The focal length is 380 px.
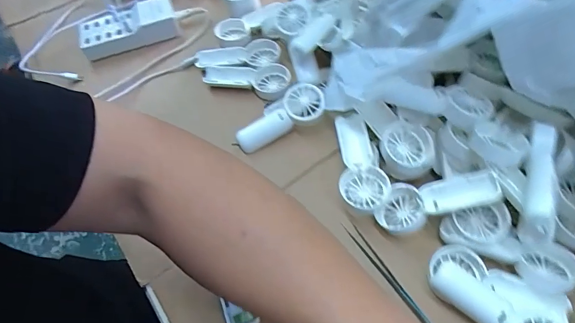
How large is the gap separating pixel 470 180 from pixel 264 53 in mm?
313

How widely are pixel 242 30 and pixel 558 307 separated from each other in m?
0.48

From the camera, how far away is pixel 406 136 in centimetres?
38.4

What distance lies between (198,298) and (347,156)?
202 millimetres

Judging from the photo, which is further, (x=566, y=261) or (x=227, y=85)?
(x=227, y=85)

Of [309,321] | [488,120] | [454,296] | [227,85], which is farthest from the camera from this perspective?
[227,85]

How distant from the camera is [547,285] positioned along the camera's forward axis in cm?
31.0

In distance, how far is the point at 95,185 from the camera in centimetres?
22.6

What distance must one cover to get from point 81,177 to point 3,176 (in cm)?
4.4

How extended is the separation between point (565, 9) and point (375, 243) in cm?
24.2

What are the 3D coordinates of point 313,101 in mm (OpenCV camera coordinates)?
(30, -69, 433)

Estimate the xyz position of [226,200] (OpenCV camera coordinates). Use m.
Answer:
(-0.038, 0.024, 0.236)

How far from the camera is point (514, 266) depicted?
0.33 meters

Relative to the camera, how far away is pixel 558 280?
0.31 meters

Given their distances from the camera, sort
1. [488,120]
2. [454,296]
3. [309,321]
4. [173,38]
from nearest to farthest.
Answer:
[309,321] → [454,296] → [488,120] → [173,38]

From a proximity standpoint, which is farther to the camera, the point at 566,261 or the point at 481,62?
the point at 481,62

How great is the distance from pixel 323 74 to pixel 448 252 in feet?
0.85

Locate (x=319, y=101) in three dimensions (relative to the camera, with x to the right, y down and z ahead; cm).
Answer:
(3.7, -6.8, 43.0)

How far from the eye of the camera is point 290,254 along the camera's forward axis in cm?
22.7

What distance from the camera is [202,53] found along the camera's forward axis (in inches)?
20.29

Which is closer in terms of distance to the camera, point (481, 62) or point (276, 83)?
point (481, 62)

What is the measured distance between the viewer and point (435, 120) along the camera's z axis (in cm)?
37.6

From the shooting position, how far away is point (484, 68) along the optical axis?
384 mm
